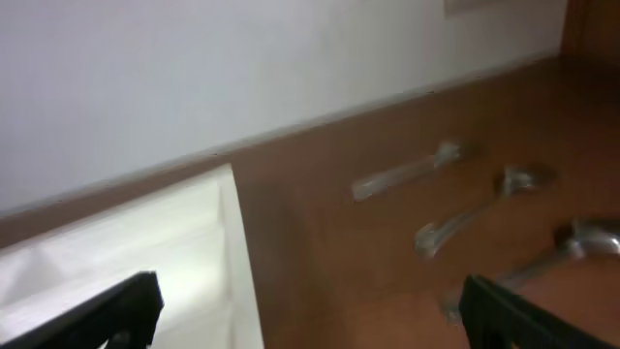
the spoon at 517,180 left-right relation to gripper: Right
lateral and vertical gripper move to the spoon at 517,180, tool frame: Right: 234 mm, then down: 81 mm
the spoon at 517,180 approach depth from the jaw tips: 244 mm
